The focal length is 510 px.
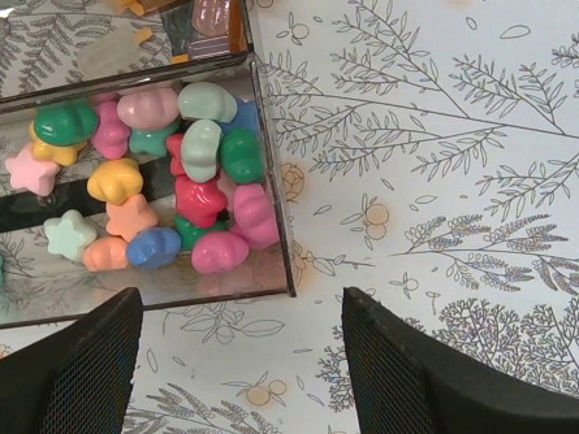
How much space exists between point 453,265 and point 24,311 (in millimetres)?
187

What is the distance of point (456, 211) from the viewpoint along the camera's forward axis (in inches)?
9.15

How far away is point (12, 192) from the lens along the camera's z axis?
232 mm

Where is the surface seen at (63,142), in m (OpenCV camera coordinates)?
(-0.088, -0.029, 0.193)

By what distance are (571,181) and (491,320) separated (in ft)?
0.230

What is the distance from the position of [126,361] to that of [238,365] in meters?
0.129

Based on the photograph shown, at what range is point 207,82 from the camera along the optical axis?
19.7cm

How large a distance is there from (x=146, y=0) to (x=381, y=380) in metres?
0.176

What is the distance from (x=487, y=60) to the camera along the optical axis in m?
0.220

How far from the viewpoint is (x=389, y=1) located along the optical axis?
0.216 m

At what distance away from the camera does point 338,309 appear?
24.2 cm

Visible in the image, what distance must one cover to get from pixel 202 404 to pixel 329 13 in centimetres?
19.3

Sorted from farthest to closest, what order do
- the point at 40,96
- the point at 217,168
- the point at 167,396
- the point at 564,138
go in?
the point at 167,396
the point at 564,138
the point at 217,168
the point at 40,96

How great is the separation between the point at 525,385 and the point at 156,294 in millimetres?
138

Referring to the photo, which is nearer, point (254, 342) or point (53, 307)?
point (53, 307)

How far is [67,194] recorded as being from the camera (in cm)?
23.0

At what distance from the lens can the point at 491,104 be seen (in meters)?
0.223

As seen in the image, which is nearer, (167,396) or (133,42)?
(133,42)

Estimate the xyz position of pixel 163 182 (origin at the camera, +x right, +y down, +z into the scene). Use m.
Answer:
(-0.057, -0.016, 0.229)

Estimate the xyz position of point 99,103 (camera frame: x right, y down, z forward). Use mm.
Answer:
(-74, -45, 195)

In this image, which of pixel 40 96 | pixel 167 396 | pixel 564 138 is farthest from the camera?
pixel 167 396

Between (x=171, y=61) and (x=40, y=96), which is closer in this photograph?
(x=40, y=96)

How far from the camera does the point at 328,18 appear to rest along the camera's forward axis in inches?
8.55
